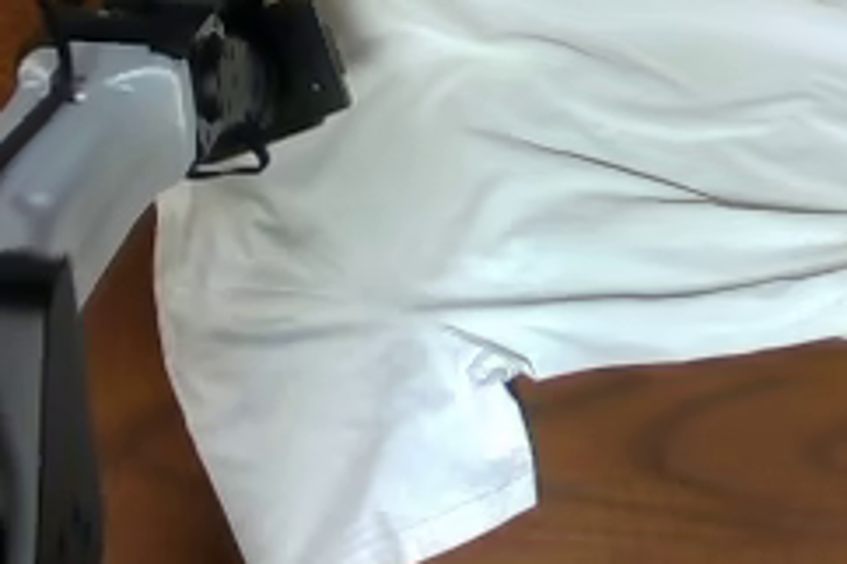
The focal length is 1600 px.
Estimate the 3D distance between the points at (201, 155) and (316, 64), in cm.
17.2
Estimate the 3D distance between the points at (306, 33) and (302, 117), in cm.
4.4
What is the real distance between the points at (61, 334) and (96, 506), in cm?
7.2
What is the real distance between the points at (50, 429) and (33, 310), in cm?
3.6
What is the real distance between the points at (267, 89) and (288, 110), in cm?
3.8
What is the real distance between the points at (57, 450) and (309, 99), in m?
0.384
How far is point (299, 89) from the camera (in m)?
0.844
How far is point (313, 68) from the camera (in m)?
0.843
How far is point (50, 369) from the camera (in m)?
0.473
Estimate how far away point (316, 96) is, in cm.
84.3
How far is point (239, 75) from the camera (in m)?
0.721
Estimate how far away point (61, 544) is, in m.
0.489
